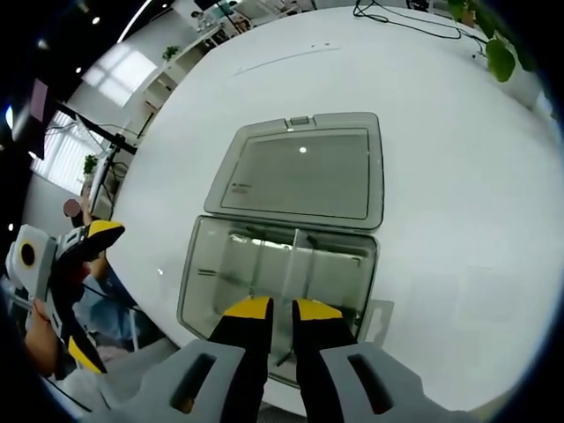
How far into the scene is the spot at x=224, y=280, counting from the camera?
Options: 336 mm | 108 mm | 190 mm
190 mm

which one is more distant the spot at x=226, y=241 or the spot at x=206, y=226
Options: the spot at x=206, y=226 | the spot at x=226, y=241
the spot at x=226, y=241

How far is the spot at x=137, y=189 from where the picture was taken?
Options: 397 mm | 1095 mm | 659 mm
397 mm

